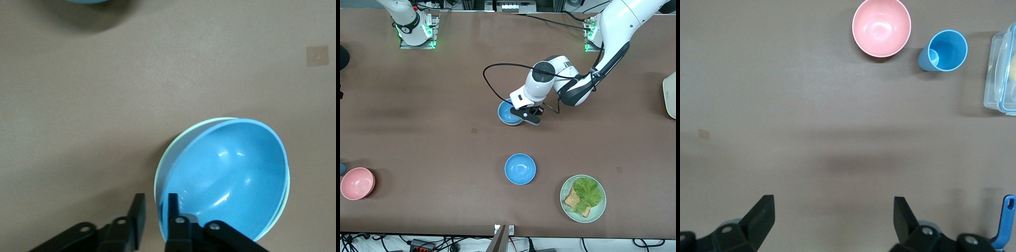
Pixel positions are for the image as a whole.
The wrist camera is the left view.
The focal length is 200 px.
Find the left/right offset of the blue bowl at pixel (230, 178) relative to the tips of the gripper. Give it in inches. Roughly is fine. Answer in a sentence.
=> The side offset from the fingertips to the blue bowl at pixel (230, 178) works out to 3 in to the right.
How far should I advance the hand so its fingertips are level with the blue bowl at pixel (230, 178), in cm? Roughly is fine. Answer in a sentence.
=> The axial distance from the jaws to the blue bowl at pixel (230, 178) is 6 cm.
